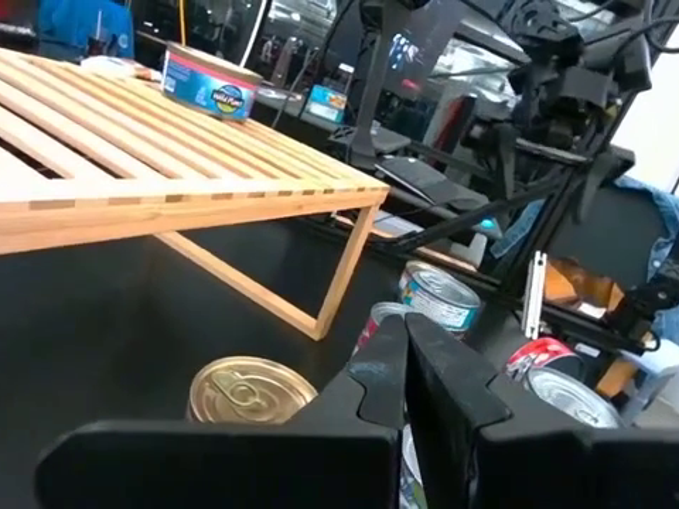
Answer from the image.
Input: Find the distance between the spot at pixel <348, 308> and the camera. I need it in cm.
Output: 53.9 centimeters.
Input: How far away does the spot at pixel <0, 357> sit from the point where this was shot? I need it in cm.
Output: 29.2 centimeters.
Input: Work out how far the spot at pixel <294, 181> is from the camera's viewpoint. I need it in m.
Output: 0.262 meters.
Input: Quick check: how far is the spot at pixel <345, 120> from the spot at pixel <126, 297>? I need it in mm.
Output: 474 millimeters.
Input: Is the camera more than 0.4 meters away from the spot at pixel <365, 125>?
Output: Yes.
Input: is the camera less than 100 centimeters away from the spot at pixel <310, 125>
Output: Yes.
